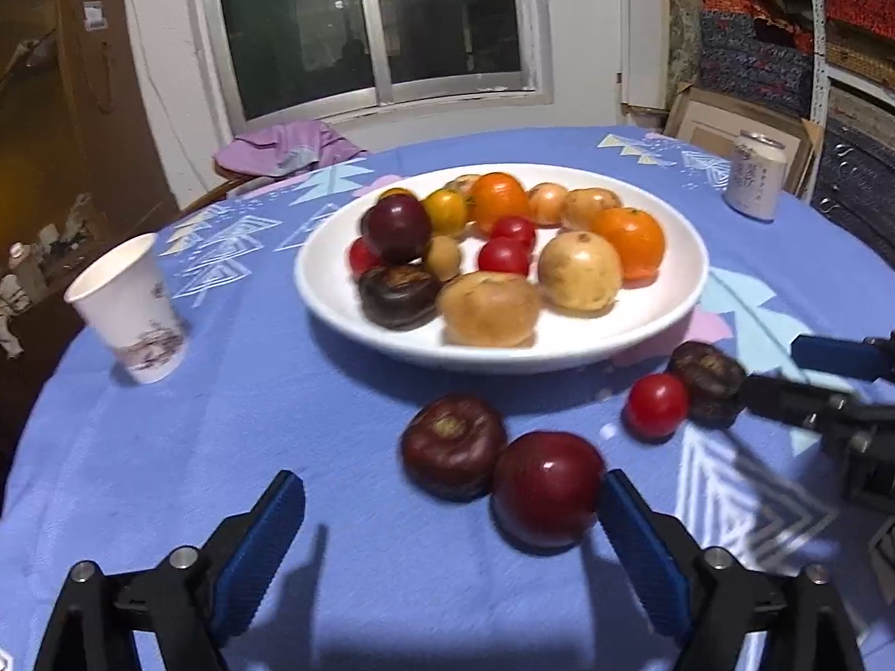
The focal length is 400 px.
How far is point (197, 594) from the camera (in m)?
0.06
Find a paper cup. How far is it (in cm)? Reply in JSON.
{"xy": [121, 297], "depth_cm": 17.2}
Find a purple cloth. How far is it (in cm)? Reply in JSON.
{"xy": [293, 148], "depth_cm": 87.3}
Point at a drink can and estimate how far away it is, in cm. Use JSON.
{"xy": [759, 156], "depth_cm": 26.3}
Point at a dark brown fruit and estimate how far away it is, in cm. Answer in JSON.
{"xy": [453, 444], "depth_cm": 14.3}
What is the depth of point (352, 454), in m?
0.17
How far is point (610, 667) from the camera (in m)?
0.09
